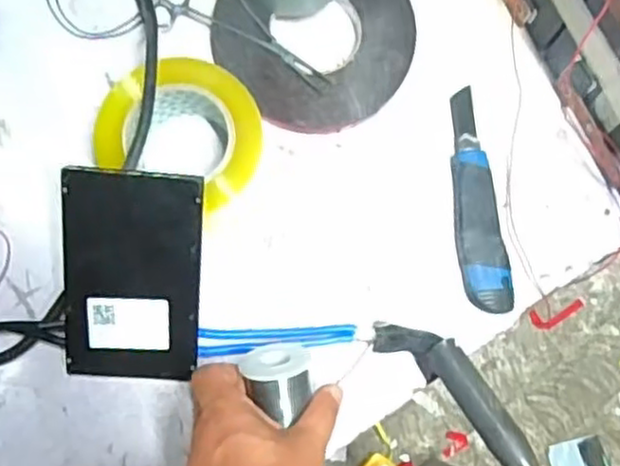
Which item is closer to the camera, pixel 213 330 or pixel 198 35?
pixel 213 330

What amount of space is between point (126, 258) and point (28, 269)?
10.7cm

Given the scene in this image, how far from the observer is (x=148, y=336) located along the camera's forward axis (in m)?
0.550

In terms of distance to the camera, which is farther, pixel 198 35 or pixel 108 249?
pixel 198 35

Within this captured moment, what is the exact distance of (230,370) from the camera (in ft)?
1.651

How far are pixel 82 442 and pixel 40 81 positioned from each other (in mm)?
306

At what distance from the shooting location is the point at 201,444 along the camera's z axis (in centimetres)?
46.2

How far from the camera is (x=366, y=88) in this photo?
24.72 inches

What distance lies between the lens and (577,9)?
564mm

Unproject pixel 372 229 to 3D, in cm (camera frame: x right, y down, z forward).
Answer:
(5.4, -0.3, 61.4)

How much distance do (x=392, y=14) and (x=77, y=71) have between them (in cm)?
27.5

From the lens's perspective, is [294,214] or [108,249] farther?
[294,214]

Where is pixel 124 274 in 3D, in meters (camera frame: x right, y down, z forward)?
(-0.140, 0.032, 0.544)

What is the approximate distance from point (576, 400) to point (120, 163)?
104.4 centimetres

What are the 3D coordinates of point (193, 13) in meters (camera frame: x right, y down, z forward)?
(-0.099, -0.187, 0.634)

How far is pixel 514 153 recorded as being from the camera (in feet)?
2.022

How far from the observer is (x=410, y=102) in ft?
2.060

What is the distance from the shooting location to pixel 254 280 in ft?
1.952

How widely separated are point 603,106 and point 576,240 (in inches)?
4.43

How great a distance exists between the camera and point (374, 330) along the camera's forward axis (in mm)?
579

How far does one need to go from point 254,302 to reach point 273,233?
61mm
